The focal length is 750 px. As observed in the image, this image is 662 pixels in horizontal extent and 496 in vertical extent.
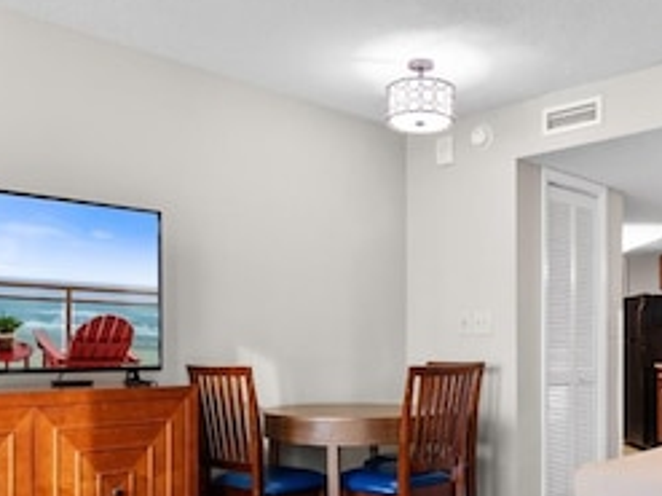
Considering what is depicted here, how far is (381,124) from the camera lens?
4559mm

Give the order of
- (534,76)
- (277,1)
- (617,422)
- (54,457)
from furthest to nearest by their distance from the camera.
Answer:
(617,422), (534,76), (277,1), (54,457)

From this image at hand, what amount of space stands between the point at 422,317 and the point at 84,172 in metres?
2.07

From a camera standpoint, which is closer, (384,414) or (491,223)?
(384,414)

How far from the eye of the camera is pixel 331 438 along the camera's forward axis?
10.2ft

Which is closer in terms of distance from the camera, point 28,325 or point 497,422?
point 28,325

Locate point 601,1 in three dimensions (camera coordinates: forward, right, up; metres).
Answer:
(2.92, 1.05, 0.93)

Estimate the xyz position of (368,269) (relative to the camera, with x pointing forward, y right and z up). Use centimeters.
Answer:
(440, 23, -14)

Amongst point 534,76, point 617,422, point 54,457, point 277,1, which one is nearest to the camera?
point 54,457

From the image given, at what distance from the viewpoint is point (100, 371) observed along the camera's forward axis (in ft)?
9.96

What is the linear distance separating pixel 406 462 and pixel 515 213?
1630 millimetres

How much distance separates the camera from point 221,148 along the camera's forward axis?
152 inches

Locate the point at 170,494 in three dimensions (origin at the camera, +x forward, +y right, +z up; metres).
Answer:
(2.83, -0.61, -0.95)

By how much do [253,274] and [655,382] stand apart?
18.3ft

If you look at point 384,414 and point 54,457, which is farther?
point 384,414

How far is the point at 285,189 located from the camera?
4096 millimetres

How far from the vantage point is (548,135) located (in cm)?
392

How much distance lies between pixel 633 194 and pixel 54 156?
3642mm

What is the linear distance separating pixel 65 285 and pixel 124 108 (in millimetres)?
950

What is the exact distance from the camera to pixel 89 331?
3034mm

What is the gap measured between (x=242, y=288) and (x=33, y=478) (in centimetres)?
154

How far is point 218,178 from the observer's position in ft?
12.6

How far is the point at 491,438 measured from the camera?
3.97m
